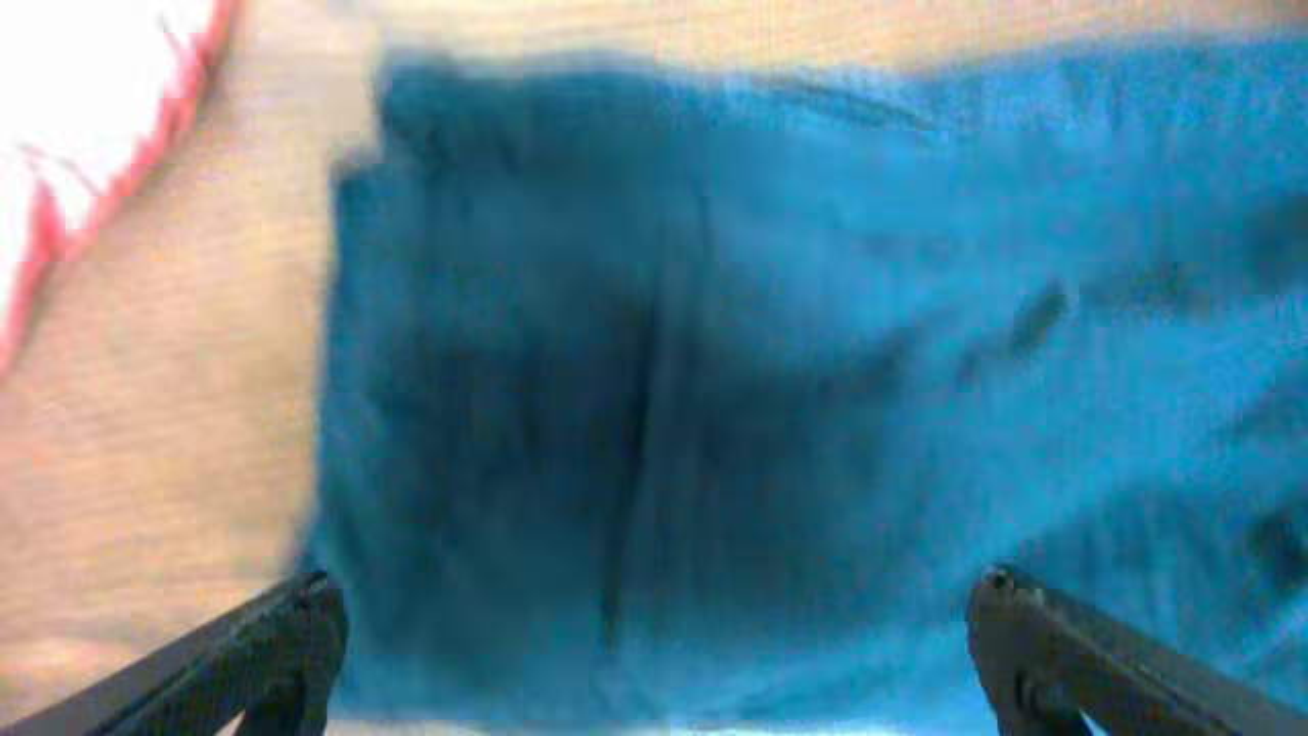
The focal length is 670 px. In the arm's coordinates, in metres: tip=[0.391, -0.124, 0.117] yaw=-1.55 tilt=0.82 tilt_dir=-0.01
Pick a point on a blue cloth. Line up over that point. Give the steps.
Blue cloth: at (818, 369)
Spot straight below the gripper: (640, 612)
Offset right in the picture ≈ 0.063 m
Offset up in the picture ≈ 0.085 m
Picture right, in the arm's axes = (cos(yaw), sin(yaw)) = (cos(-1.55), sin(-1.55)) = (0.021, -1.000)
Picture up, in the arm's axes = (-sin(yaw), cos(yaw)) = (1.000, 0.021)
Move = offset right × picture right + offset up × picture up = 0.063 × (0.021, -1.000) + 0.085 × (1.000, 0.021) = (0.086, -0.061) m
Target = tip + move = (0.391, -0.124) + (0.086, -0.061) = (0.477, -0.185) m
Length of the move = √(0.086² + (-0.061)²) = 0.105 m
Lined up already (within 0.02 m)? 0.105 ≥ 0.02, so no
